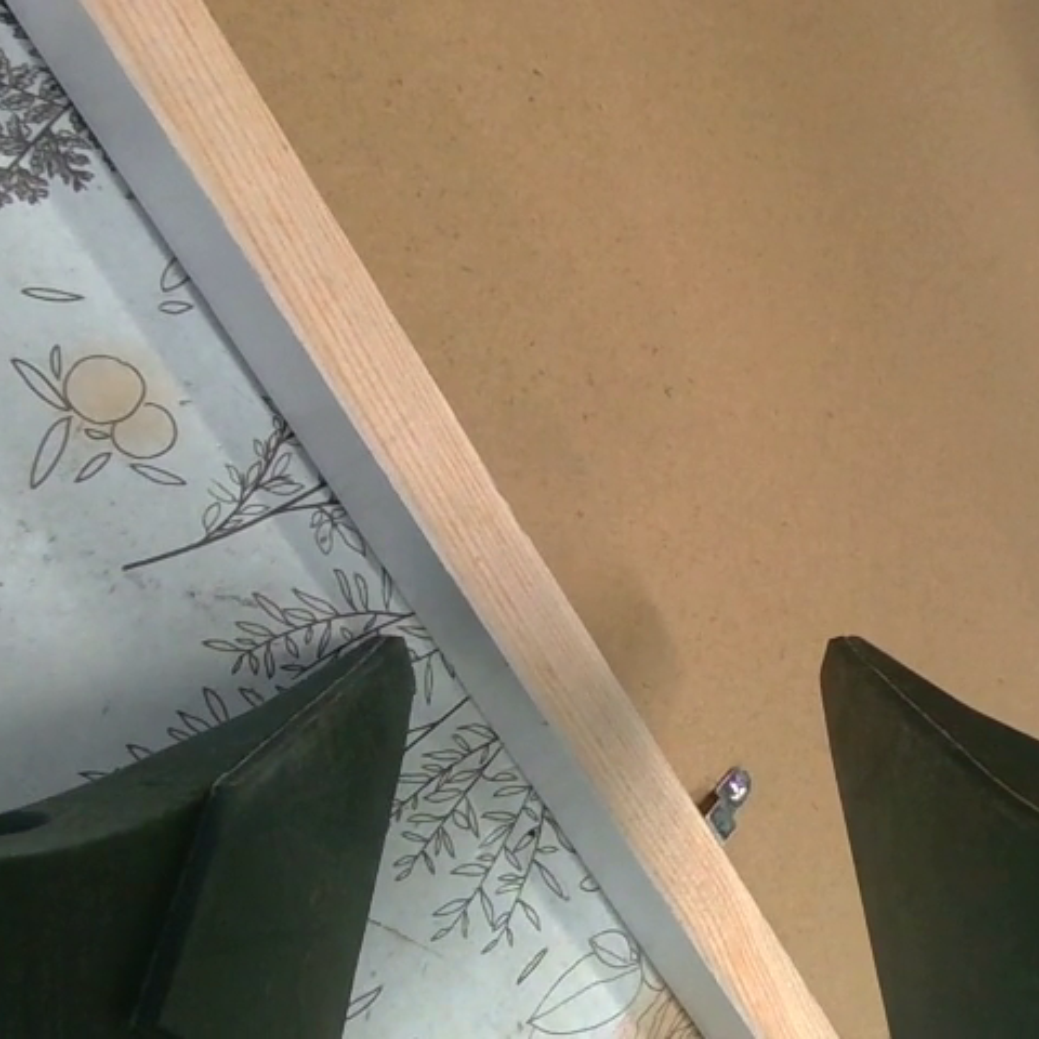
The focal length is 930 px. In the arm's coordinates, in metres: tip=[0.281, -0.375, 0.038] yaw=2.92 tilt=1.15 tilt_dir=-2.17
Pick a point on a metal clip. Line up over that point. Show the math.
Metal clip: at (726, 799)
Where the gripper would land: (590, 647)
Offset right in the image ≈ 0.045 m
Offset up in the image ≈ -0.031 m
Image right, in the arm's axes = (cos(yaw), sin(yaw)) = (cos(2.92), sin(2.92)) = (-0.976, 0.220)
Image up, in the arm's axes = (-sin(yaw), cos(yaw)) = (-0.220, -0.976)
Move = offset right * image right + offset up * image up = 0.045 * (-0.976, 0.220) + (-0.031) * (-0.220, -0.976) = (-0.037, 0.040) m
Target = tip + move = (0.281, -0.375) + (-0.037, 0.040) = (0.244, -0.335) m
Length of the move = sqrt((-0.037)^2 + 0.040^2) = 0.054 m
Lined up to begin with (within 0.02 m)? 0.054 >= 0.02, so no
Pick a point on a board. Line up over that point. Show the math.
Board: at (739, 366)
Where the gripper would land: (590, 647)
Offset right in the image ≈ 0.048 m
Offset up in the image ≈ 0.060 m
Image right, in the arm's axes = (cos(yaw), sin(yaw)) = (cos(2.92), sin(2.92)) = (-0.976, 0.220)
Image up, in the arm's axes = (-sin(yaw), cos(yaw)) = (-0.220, -0.976)
Move = offset right * image right + offset up * image up = 0.048 * (-0.976, 0.220) + 0.060 * (-0.220, -0.976) = (-0.060, -0.048) m
Target = tip + move = (0.281, -0.375) + (-0.060, -0.048) = (0.221, -0.423) m
Length of the move = sqrt((-0.060)^2 + (-0.048)^2) = 0.077 m
Lined up to begin with (within 0.02 m)? 0.077 >= 0.02, so no
